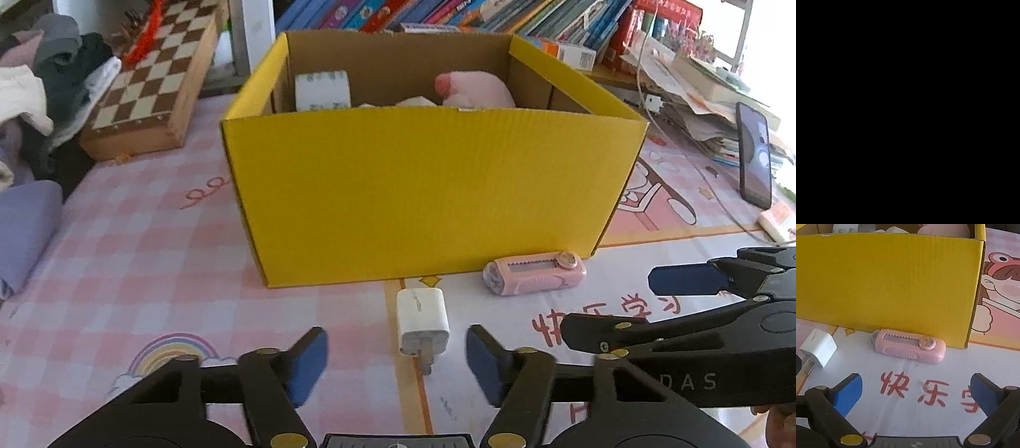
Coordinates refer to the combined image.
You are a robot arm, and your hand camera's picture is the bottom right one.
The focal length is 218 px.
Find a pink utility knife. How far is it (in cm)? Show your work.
Location: (911, 348)
Edges: (872, 339), (945, 353)
Size in the image = √((945 − 872)² + (353 − 339)²) = 74 px
True size ≈ 7.4 cm
Depth = focal length × true size / size in the image = 218 × 7.4 / 74 = 21.8 cm
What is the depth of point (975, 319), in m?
0.249
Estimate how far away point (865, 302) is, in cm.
20.4
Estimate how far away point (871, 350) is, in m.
0.224
